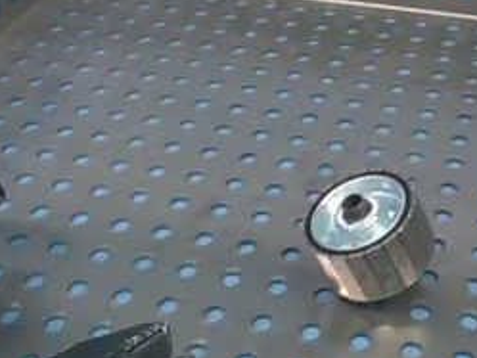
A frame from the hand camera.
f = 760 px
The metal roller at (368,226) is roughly 3.3 cm across.
